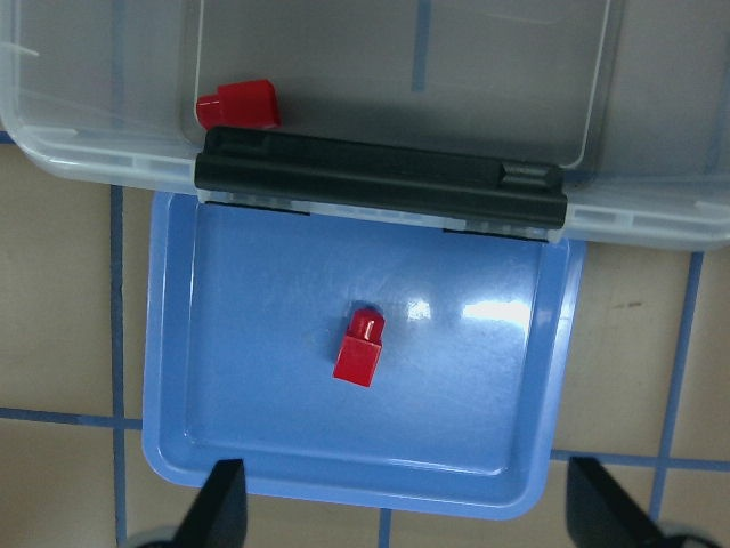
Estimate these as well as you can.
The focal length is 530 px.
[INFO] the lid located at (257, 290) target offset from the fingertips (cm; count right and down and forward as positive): [-10.5, -1.6, 28.3]
